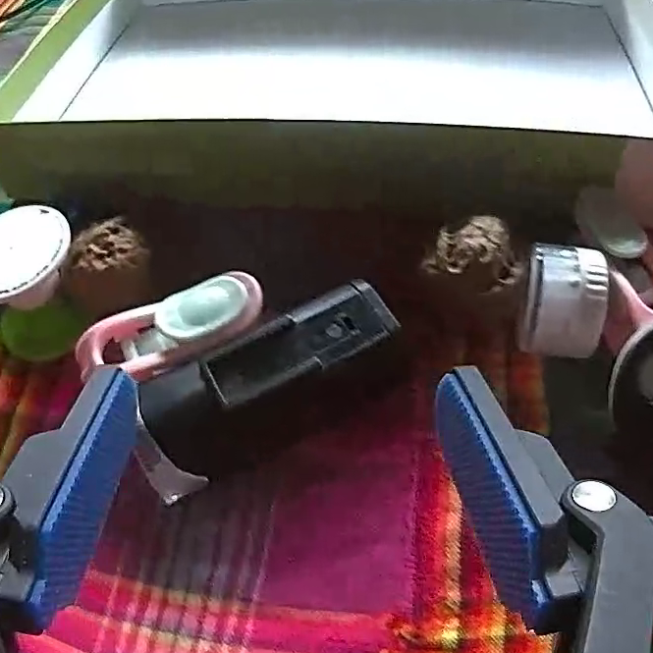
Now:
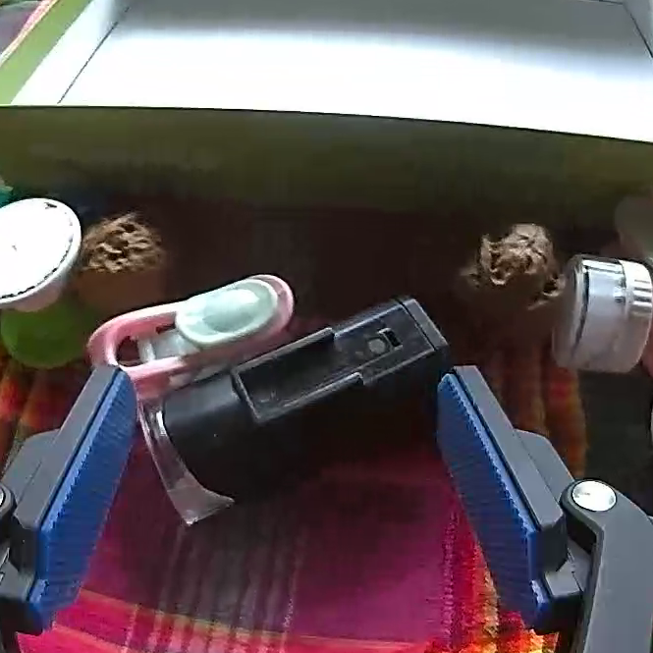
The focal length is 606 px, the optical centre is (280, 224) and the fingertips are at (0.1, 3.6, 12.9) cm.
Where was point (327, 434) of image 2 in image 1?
[292, 417]
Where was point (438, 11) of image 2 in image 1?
[420, 22]
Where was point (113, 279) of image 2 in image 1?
[99, 277]
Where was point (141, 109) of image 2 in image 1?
[134, 122]
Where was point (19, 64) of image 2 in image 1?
[20, 84]
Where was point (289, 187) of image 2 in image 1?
[270, 188]
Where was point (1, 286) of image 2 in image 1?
out of view
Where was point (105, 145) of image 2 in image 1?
[99, 157]
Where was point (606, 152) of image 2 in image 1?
[569, 146]
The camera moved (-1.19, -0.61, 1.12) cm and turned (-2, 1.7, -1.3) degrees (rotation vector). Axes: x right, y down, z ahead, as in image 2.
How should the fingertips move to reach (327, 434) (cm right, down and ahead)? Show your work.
Same point in image 1: (292, 417)
Lens distortion: small
Without the rotation = (292, 417) rotated by (2, -1.7, 1.3) degrees = (270, 394)
Shift in x = 270 - 327 = -57 px
Pixels from centre = 270 - 280 = -10 px
Depth = (focal length × move right - pixels from centre × move ahead) / shift = (606 × (-1.19) - (-10) × 1.12) / (-57) = (-721.14 - (-11.2)) / (-57) = -709.94 / (-57) = 12.5 cm
Right of the camera ≈ 1.0 cm
Down from the camera ≈ 4.5 cm
Offset = (right, down, depth) - fingertips = (1.0, 4.5, 12.5) - (0.1, 3.6, 12.9) = (0.9, 0.9, -0.4) cm
Would closing now pinch that exact spot? yes
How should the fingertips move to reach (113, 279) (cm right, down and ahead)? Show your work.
Same point in image 1: (99, 277)
Lens distortion: small
Without the rotation = (99, 277) rotated by (2, -1.7, 1.3) degrees = (79, 252)
Shift in x = 79 - 113 = -34 px
Pixels from centre = 79 - 280 = -201 px
Depth = (focal length × move right - pixels from centre × move ahead) / shift = (606 × (-1.19) - (-201) × 1.12) / (-34) = (-721.14 - (-225.12)) / (-34) = -496.02 / (-34) = 14.6 cm
Right of the camera ≈ -4.2 cm
Down from the camera ≈ 1.4 cm
Offset = (right, down, depth) - fingertips = (-4.2, 1.4, 14.6) - (0.1, 3.6, 12.9) = (-4.3, -2.2, 1.7) cm
Would closing now pinch that exact spot? no
